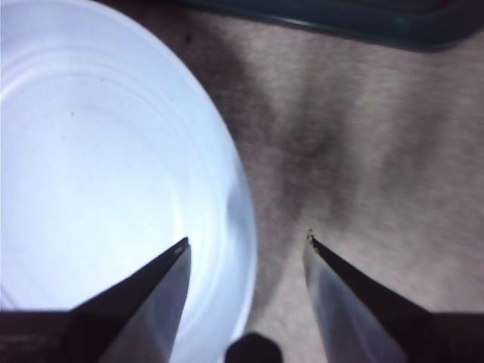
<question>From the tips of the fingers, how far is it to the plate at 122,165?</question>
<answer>0.083 m, roughly.</answer>
